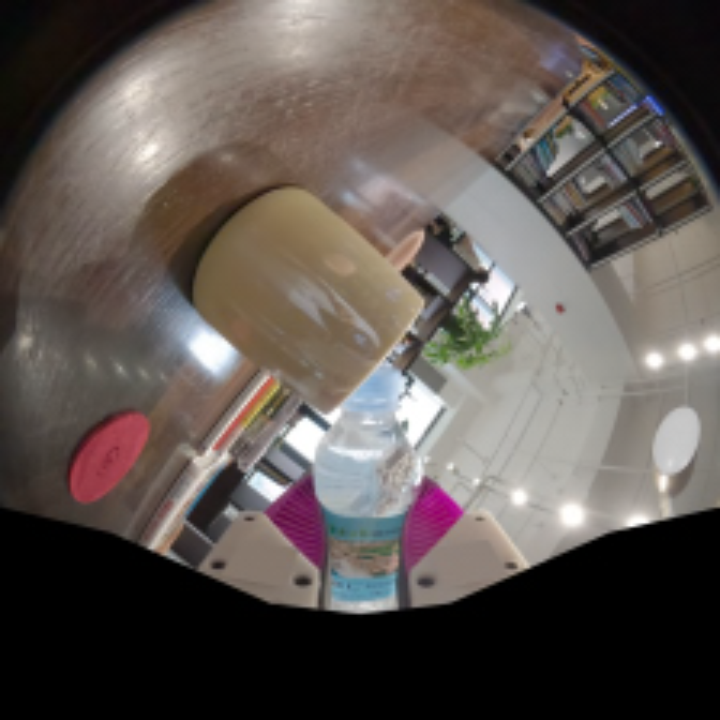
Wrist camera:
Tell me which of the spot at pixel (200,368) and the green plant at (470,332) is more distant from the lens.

Between the spot at pixel (200,368) and the green plant at (470,332), the one lying at greater depth is the green plant at (470,332).

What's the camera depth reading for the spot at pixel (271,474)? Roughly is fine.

Measured from the camera, the spot at pixel (271,474) is 1.4 metres away.

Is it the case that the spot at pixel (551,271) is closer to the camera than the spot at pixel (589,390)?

yes

